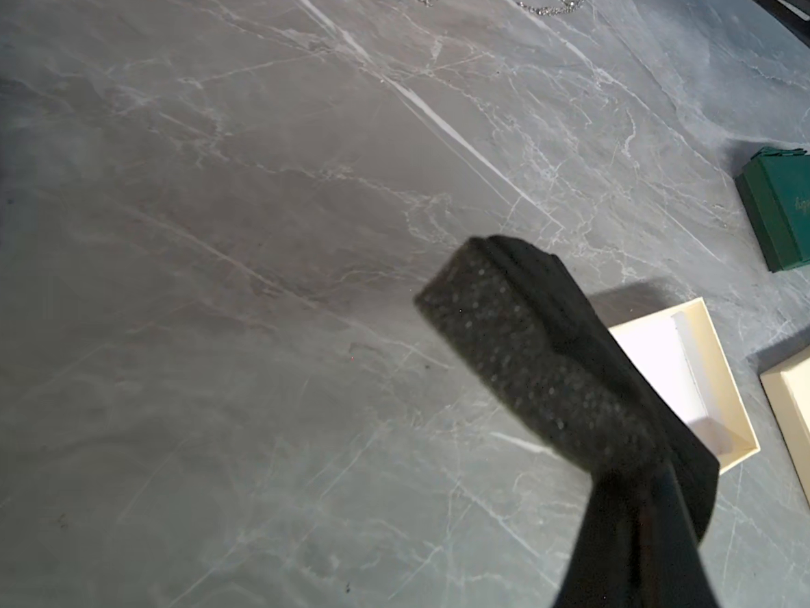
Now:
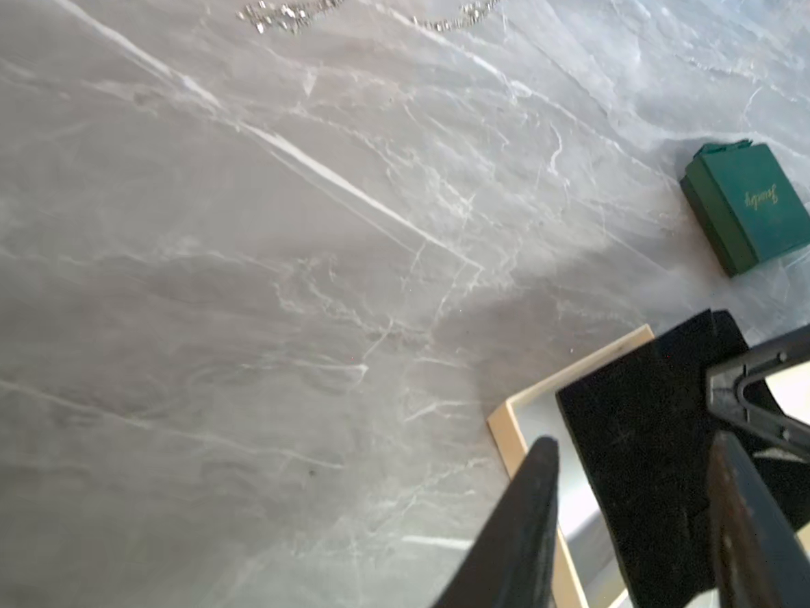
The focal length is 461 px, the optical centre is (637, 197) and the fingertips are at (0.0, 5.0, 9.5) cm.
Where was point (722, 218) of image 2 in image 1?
[771, 216]
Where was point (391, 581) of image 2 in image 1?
[481, 463]
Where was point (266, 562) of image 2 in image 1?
[392, 427]
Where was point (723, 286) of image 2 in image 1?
[765, 279]
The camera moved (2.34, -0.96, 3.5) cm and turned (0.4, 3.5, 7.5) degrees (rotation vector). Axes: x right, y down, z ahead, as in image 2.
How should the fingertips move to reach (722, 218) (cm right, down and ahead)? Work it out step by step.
Match in image 1: (771, 216)
Lens distortion: small
Corrected for the turn = (771, 216) rotated by (-0.4, -3.5, -7.5) degrees = (743, 203)
Disparity in x = 743 - 722 = 21 px
Pixels from centre = 743 - 637 = 106 px
Depth = (focal length · move right - pixels from centre · move ahead) / disparity = (461 · 2.34 - 106 · 3.5) / 21 = (1078.74 - 371) / 21 = 707.74 / 21 = 33.7 cm
Right of the camera = (x - centre x) · depth / focal length = (722 - 637) · 33.7 / 461 = 6.2 cm
Down from the camera = (y - centre y) · depth / focal length = (218 - 197) · 33.7 / 461 = 1.5 cm
Offset = (right, down, depth) - fingertips = (6.2, 1.5, 33.7) - (0.0, 5.0, 9.5) = (6.2, -3.5, 24.2) cm
Between the fingers? no
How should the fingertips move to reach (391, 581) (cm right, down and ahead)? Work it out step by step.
Match in image 1: (481, 463)
Lens distortion: small
Corrected for the turn = (481, 463) rotated by (-0.4, -3.5, -7.5) degrees = (486, 493)
Disparity in x = 486 - 391 = 95 px
Pixels from centre = 486 - 637 = -151 px
Depth = (focal length · move right - pixels from centre · move ahead) / disparity = (461 · 2.34 - (-151) · 3.5) / 95 = (1078.74 - (-528.5)) / 95 = 1607.24 / 95 = 16.9 cm
Right of the camera ≈ -9.0 cm
Down from the camera ≈ 13.2 cm
Offset = (right, down, depth) - fingertips = (-9.0, 13.2, 16.9) - (0.0, 5.0, 9.5) = (-9.0, 8.2, 7.4) cm
Between the fingers? no
